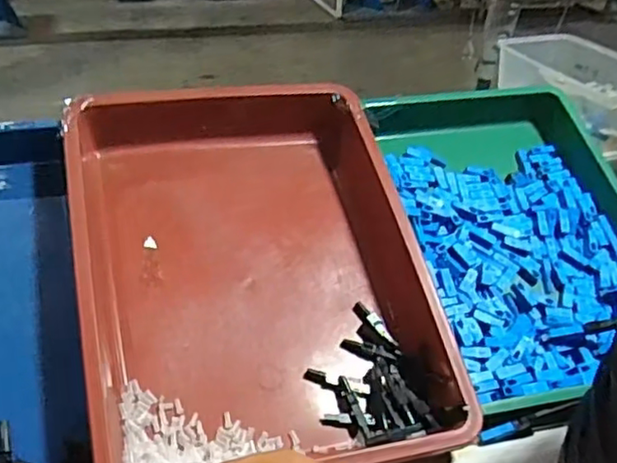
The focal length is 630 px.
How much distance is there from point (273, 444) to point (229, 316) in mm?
112

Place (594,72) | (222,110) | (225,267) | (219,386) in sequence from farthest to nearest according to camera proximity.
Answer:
(594,72) → (222,110) → (225,267) → (219,386)

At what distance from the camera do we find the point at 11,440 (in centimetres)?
40.9

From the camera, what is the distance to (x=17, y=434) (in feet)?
1.354

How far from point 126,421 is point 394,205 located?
0.907 feet

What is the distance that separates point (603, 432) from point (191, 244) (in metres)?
0.338

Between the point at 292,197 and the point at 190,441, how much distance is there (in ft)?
0.806

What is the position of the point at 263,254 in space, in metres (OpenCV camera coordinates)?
(-0.041, 0.021, 0.542)

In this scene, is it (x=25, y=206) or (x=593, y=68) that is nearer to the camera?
(x=25, y=206)

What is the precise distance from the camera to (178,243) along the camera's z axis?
1.742 ft

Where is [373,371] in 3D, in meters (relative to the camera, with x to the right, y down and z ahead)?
(0.049, 0.111, 0.490)

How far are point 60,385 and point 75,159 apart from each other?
0.179 m

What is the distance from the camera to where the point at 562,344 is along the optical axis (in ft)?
1.741

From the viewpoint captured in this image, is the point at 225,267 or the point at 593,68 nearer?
the point at 225,267

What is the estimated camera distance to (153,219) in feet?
1.763

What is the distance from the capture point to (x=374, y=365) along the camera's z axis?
1.623ft

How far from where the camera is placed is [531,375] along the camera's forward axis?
50.2 centimetres

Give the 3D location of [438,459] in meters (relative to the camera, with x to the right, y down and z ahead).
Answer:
(0.093, 0.167, 0.454)

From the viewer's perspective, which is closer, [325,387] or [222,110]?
[325,387]

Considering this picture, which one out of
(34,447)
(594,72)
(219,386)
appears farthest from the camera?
(594,72)

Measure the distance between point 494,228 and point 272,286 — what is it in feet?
0.702

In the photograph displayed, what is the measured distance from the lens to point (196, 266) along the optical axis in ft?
1.717

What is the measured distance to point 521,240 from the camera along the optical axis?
59.0 centimetres
